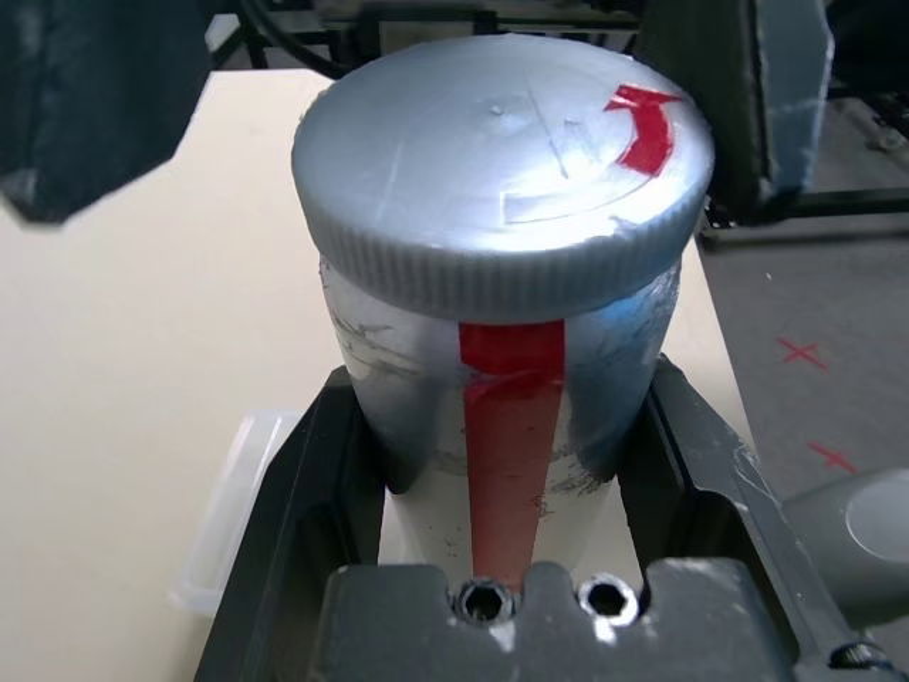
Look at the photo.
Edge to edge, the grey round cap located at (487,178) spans 4.7 cm.
